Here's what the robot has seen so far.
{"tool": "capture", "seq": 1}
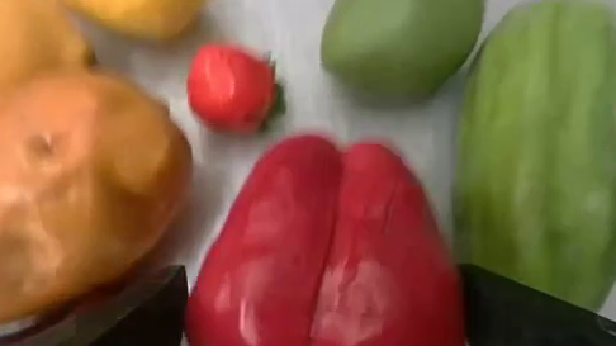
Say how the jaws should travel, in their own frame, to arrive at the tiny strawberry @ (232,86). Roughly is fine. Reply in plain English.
27 millimetres left, 49 millimetres up and 44 millimetres forward in the hand's frame.
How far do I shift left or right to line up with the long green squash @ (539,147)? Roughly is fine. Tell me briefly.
From here, 62 millimetres right.
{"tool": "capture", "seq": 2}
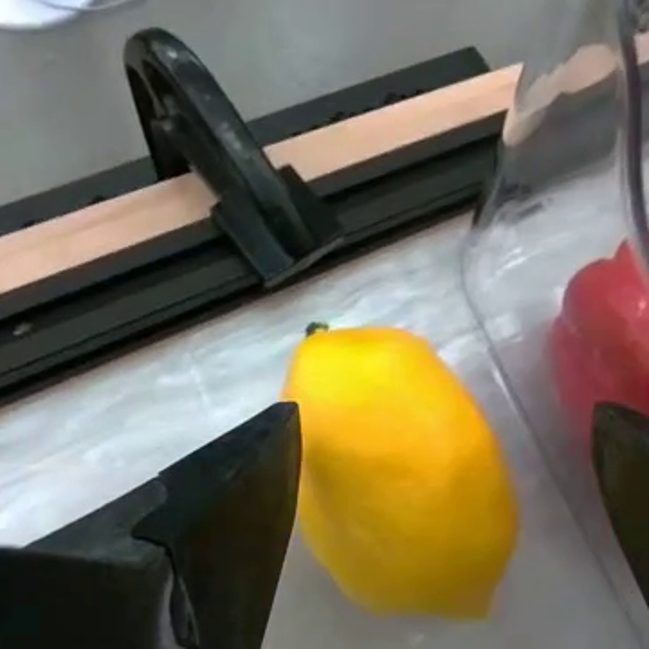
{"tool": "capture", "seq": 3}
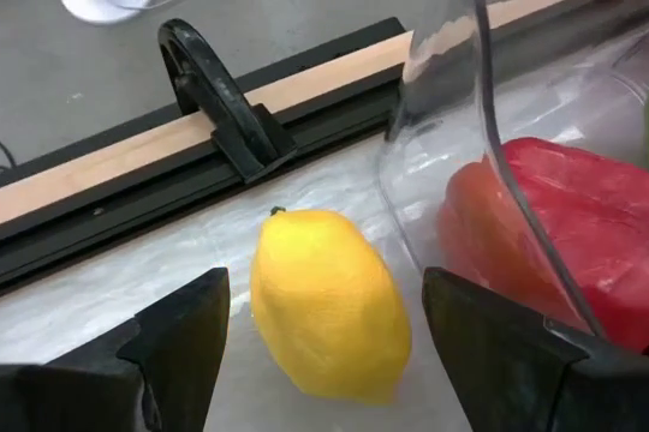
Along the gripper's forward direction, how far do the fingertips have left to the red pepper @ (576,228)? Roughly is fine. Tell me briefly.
The red pepper @ (576,228): 5 millimetres.
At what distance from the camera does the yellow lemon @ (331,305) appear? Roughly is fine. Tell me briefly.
Depth: 109 millimetres.
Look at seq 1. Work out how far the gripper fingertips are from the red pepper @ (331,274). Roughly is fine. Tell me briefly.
Approximately 25 millimetres.
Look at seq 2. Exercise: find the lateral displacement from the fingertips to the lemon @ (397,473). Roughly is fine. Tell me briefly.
Approximately 9 millimetres left.
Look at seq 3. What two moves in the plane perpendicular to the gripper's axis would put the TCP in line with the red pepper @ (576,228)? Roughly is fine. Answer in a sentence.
Move 70 millimetres right and 16 millimetres up.
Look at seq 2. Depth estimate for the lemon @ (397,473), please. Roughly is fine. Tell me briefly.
Close to 112 millimetres.
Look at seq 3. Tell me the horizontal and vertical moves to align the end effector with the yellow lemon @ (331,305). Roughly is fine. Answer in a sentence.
The offset is 1 millimetre right and 4 millimetres down.
